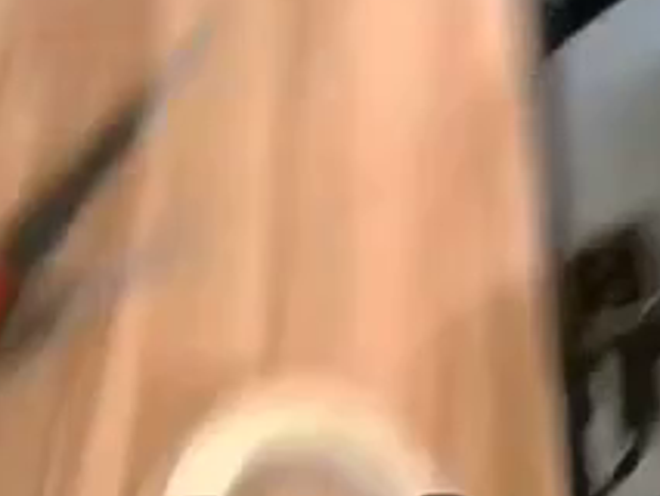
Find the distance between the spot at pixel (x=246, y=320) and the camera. approx. 32.2 cm
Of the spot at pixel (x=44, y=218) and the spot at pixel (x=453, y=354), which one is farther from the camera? the spot at pixel (x=453, y=354)
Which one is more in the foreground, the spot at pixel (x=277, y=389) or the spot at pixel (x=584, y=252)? the spot at pixel (x=277, y=389)
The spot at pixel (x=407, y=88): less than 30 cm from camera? no
